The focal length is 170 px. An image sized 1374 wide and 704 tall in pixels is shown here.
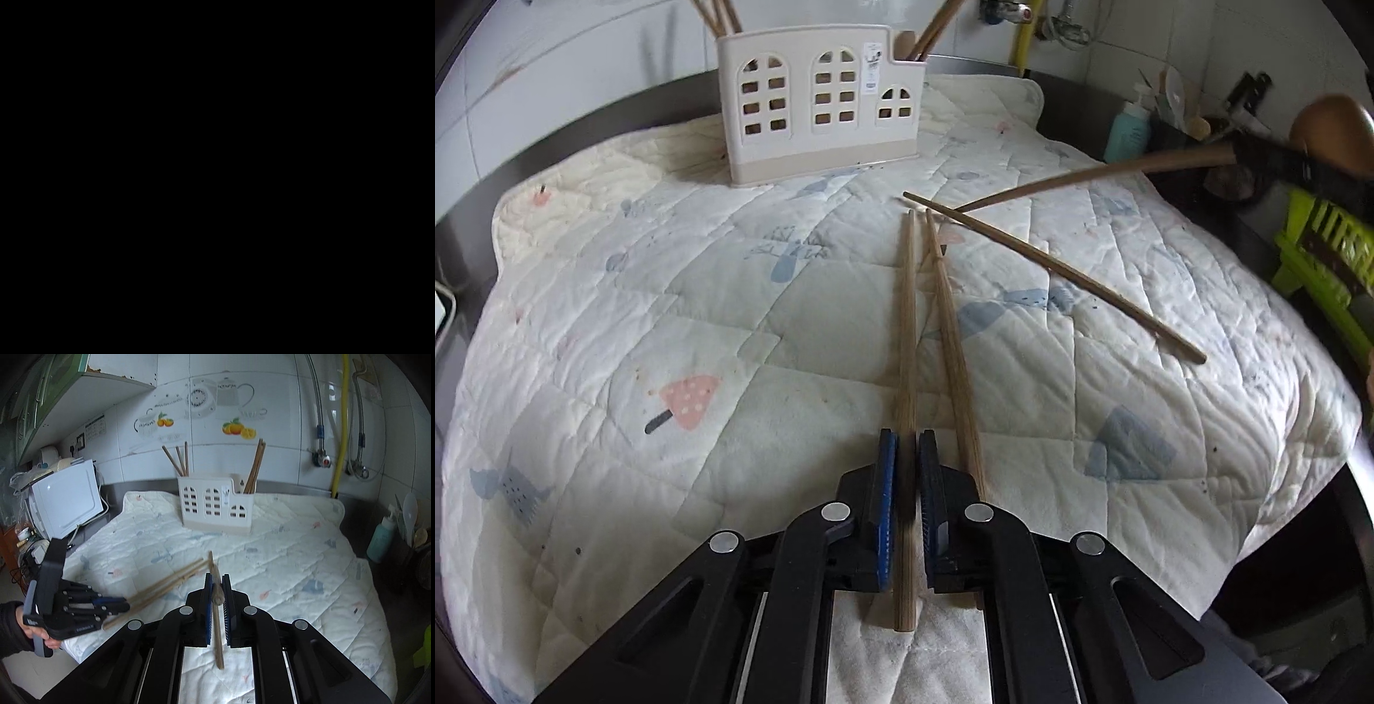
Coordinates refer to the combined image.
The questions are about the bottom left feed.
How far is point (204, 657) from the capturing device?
0.553ft

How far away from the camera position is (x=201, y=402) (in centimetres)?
37.8

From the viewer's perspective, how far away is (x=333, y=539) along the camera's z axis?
0.375 meters

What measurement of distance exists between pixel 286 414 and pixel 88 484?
2.445 feet

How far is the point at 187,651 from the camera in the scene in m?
0.176

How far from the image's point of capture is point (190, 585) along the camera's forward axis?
27.7cm

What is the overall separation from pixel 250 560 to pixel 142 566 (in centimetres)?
22.3

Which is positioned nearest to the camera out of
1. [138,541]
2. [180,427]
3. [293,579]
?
[293,579]

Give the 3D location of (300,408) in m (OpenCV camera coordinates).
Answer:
(0.241, -0.363, 0.315)

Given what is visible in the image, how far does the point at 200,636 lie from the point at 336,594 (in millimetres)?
280

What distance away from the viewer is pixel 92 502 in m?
0.547

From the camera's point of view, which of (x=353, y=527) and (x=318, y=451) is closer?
(x=318, y=451)

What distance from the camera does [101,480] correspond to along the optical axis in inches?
24.22

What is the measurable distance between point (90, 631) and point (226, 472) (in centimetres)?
50.8

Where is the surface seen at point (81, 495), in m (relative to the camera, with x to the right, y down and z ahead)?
(-0.527, -0.163, 0.482)

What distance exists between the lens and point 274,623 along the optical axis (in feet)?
0.224

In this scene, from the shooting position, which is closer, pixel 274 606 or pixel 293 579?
pixel 274 606
